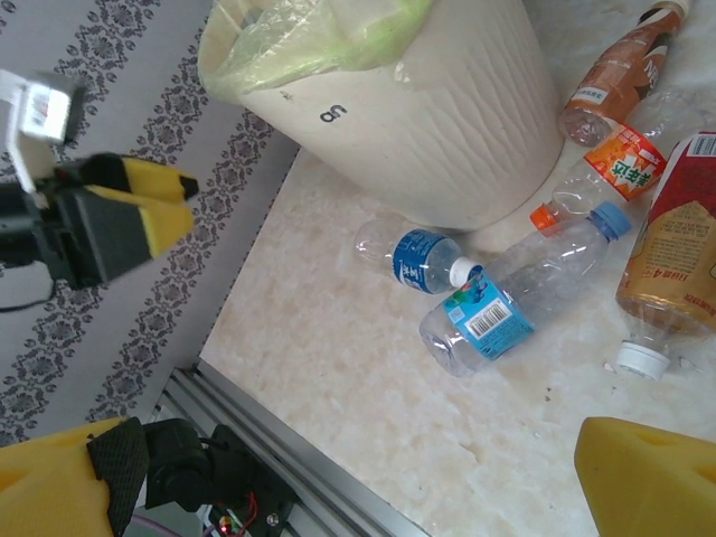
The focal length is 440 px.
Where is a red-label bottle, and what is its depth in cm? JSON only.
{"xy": [677, 252], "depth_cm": 29.7}
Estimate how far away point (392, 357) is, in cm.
50.0
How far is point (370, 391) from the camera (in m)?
0.501
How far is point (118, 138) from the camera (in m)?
0.690
